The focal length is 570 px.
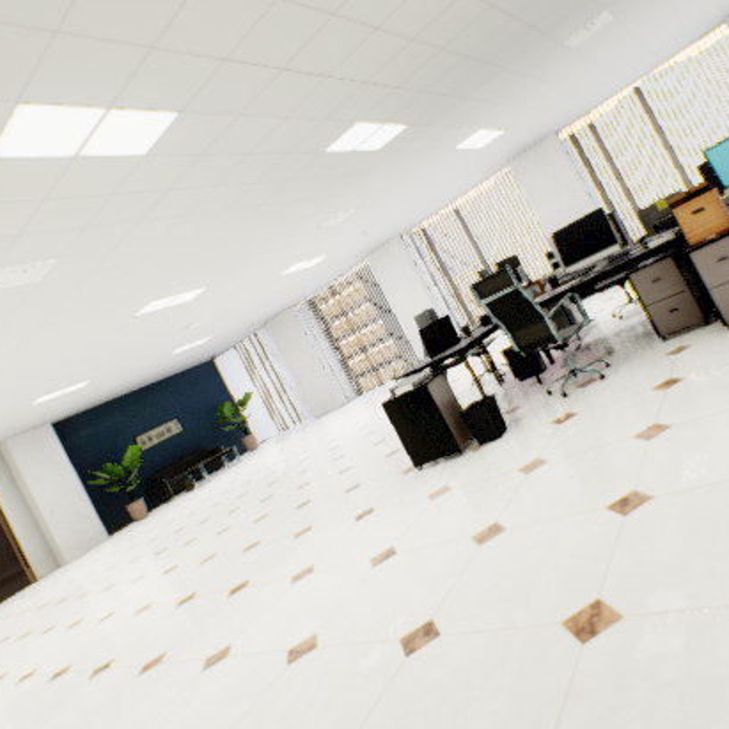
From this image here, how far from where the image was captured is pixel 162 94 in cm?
327

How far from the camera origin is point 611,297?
8813 mm

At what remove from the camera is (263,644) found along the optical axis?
3.15m

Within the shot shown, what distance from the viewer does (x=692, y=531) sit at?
2.05 m

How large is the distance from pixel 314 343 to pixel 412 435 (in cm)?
1093

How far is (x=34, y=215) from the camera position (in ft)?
12.9

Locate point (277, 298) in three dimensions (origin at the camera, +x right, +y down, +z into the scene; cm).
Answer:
(-192, -152, 1274)

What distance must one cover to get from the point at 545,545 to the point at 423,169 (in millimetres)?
6531

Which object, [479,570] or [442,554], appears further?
[442,554]

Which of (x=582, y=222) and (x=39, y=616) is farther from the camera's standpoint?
(x=39, y=616)

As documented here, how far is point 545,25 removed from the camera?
503 cm

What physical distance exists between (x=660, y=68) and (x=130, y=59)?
9788mm

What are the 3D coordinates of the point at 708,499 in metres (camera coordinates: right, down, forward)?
(1.33, 0.51, 2.19)

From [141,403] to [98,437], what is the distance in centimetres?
145

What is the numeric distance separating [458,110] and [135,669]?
5.93 metres

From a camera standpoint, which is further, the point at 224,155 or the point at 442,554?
the point at 224,155

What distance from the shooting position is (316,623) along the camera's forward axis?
3.04 m

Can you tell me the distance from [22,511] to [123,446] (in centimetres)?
265

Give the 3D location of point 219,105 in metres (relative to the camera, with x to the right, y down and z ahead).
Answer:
(-0.96, -1.72, 3.68)

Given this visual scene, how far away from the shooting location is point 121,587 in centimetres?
687

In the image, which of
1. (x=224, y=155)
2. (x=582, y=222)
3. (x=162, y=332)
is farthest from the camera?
(x=162, y=332)

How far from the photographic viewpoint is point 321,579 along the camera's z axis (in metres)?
3.63

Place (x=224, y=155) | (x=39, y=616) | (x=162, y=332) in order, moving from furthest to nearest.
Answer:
(x=162, y=332) > (x=39, y=616) > (x=224, y=155)
